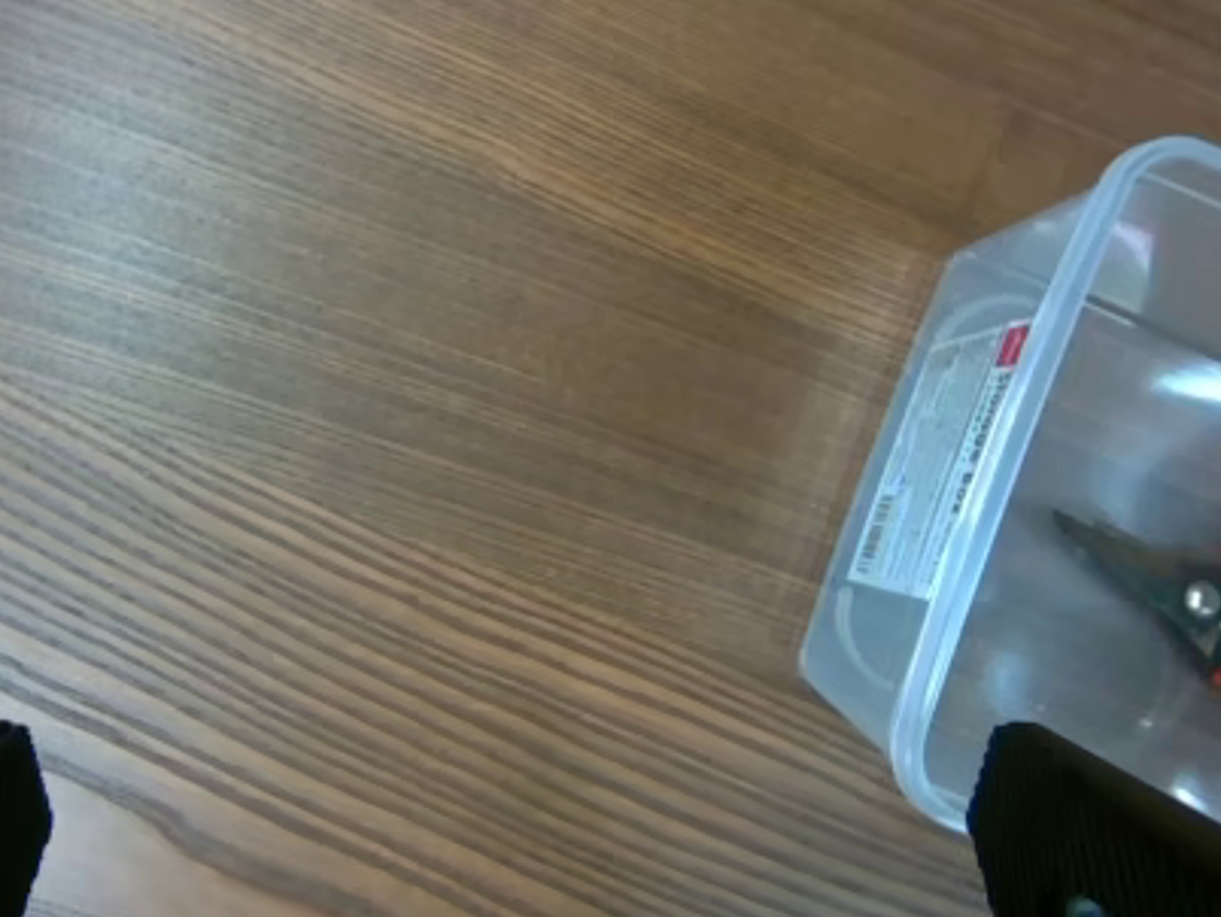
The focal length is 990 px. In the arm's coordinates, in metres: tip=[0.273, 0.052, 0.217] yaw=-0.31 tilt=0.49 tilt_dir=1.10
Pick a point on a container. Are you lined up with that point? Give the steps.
Container: pixel (1195, 374)
Where the gripper would land: (454, 540)
Gap right in the picture ≈ 0.265 m
Gap up in the picture ≈ 0.059 m
Picture right, in the arm's axes = (cos(yaw), sin(yaw)) = (cos(-0.31), sin(-0.31)) = (0.952, -0.305)
Picture up, in the arm's axes = (-sin(yaw), cos(yaw)) = (0.305, 0.952)
Move = gap right × picture right + gap up × picture up = 0.265 × (0.952, -0.305) + 0.059 × (0.305, 0.952) = (0.270, -0.025) m
Target = tip + move = (0.273, 0.052) + (0.270, -0.025) = (0.543, 0.027) m
Distance to move = √(0.270² + (-0.025)²) = 0.271 m
Lined up (within 0.02 m)? 0.271 ≥ 0.02, so no
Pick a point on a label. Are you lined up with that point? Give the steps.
Label: pixel (964, 378)
Where the gripper would land: (454, 540)
Gap right in the picture ≈ 0.139 m
Gap up in the picture ≈ 0.052 m
Picture right, in the arm's axes = (cos(yaw), sin(yaw)) = (cos(-0.31), sin(-0.31)) = (0.952, -0.305)
Picture up, in the arm's axes = (-sin(yaw), cos(yaw)) = (0.305, 0.952)
Move = gap right × picture right + gap up × picture up = 0.139 × (0.952, -0.305) + 0.052 × (0.305, 0.952) = (0.148, 0.007) m
Target = tip + move = (0.273, 0.052) + (0.148, 0.007) = (0.421, 0.059) m
Distance to move = √(0.148² + 0.007²) = 0.148 m
Lined up (within 0.02 m)? 0.148 ≥ 0.02, so no
